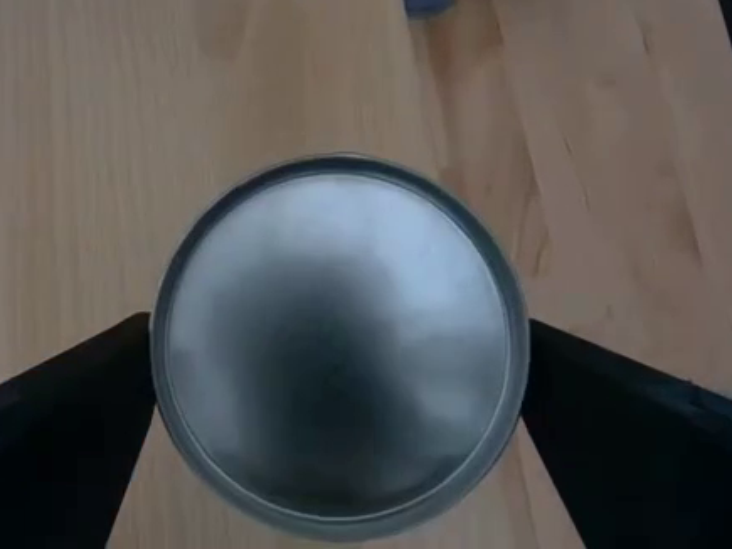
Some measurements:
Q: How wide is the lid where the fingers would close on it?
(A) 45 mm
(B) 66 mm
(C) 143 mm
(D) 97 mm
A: B
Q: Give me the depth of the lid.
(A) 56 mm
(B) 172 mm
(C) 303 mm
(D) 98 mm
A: D
